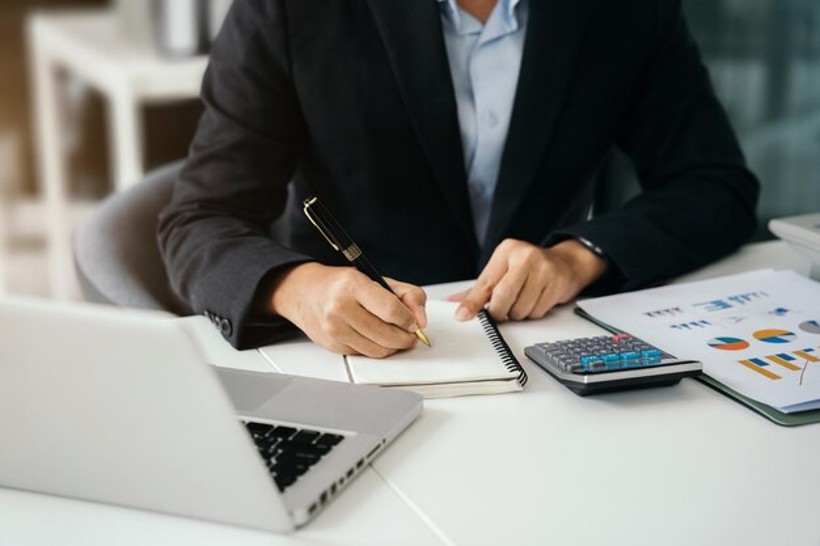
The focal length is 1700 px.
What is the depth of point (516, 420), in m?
1.219
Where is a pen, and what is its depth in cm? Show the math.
Position in the image: (346, 246)
Edge pixels: (305, 200), (431, 346)
Apparent size = √((431 − 305)² + (346 − 200)²) = 193 px
Physical size ≈ 15.3 cm
Depth = focal length × physical size ÷ apparent size = 1700 × 15.3 ÷ 193 = 134.8 cm
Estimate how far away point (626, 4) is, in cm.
171.0
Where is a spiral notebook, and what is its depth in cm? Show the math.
Position in the image: (447, 359)
Edge pixels: (347, 368), (512, 354)
Apparent size = √((512 − 347)² + (368 − 354)²) = 166 px
Physical size ≈ 12.6 cm
Depth = focal length × physical size ÷ apparent size = 1700 × 12.6 ÷ 166 = 129.0 cm
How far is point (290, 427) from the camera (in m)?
1.167
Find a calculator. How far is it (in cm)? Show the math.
Position in the image: (609, 364)
Edge pixels: (524, 352), (702, 369)
Apparent size = √((702 − 524)² + (369 − 352)²) = 179 px
Physical size ≈ 13.3 cm
Depth = focal length × physical size ÷ apparent size = 1700 × 13.3 ÷ 179 = 126.3 cm
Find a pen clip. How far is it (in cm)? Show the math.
Position in the image: (316, 223)
Edge pixels: (305, 200), (337, 250)
Apparent size = √((337 − 305)² + (250 − 200)²) = 59 px
Physical size ≈ 4.6 cm
Depth = focal length × physical size ÷ apparent size = 1700 × 4.6 ÷ 59 = 132.5 cm
